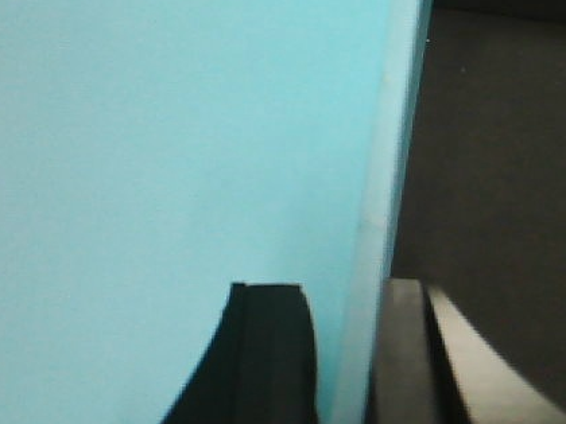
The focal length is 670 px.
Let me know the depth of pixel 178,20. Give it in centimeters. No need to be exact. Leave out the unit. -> 22
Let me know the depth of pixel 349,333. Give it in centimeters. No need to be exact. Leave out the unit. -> 11
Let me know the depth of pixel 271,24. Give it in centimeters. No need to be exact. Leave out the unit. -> 22
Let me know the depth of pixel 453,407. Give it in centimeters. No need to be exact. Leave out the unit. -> 9
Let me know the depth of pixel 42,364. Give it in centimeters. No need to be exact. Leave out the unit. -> 21
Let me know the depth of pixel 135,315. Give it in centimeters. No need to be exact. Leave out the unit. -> 21
